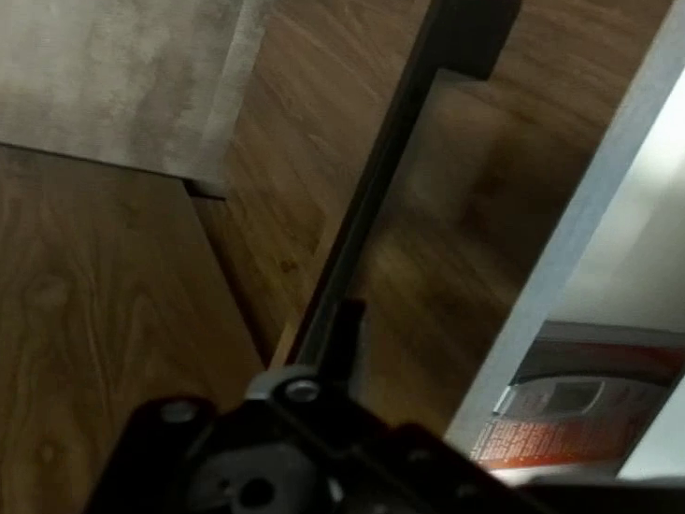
- the spot at pixel 140,194 to the spot at pixel 189,275 dist (millimeters): 179
- depth at the spot at pixel 556,92 (millimeters): 236
- the spot at pixel 549,398 range from camera (millimeters): 405
